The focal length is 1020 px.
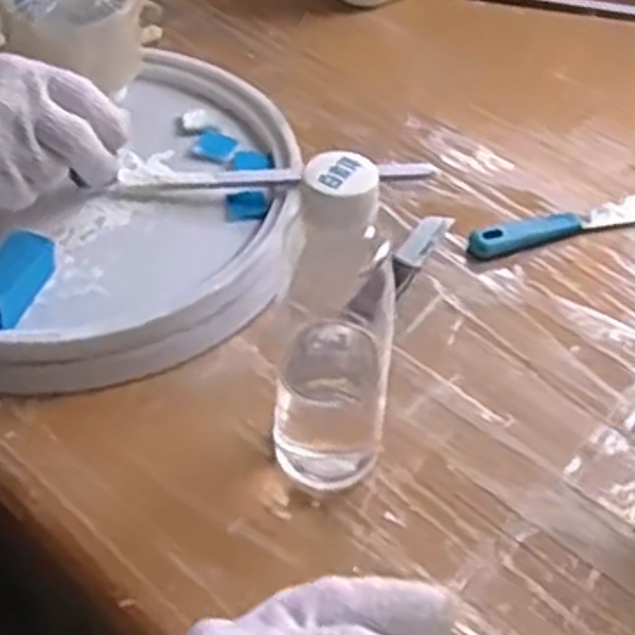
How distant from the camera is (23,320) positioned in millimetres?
574

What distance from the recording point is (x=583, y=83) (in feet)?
2.802

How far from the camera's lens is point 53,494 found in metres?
0.528

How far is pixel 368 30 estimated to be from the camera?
858 mm

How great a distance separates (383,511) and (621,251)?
0.839 feet

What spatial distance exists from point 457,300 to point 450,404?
81 mm

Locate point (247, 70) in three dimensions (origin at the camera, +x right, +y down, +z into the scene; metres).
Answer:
(-0.056, -0.198, 0.809)

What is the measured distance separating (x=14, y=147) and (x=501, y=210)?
0.319 m

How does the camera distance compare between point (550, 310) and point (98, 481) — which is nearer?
point (98, 481)

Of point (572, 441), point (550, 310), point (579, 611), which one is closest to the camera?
point (579, 611)

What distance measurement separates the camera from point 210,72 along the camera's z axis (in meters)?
0.690

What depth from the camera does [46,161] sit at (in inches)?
23.07

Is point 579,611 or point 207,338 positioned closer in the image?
point 579,611

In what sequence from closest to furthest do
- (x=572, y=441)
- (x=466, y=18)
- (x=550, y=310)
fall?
(x=572, y=441)
(x=550, y=310)
(x=466, y=18)

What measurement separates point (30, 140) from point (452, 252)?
27.0 centimetres

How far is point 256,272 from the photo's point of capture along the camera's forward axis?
58.6 cm

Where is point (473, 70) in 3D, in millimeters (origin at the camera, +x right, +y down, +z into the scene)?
(133, -210, 856)

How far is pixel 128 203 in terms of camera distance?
25.32 inches

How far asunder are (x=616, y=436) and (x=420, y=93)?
392 mm

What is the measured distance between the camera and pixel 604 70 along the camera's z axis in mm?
858

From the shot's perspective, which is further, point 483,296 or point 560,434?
point 483,296

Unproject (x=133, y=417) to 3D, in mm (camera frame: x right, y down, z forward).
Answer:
(-99, 54, 561)

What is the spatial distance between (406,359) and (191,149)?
21.6cm
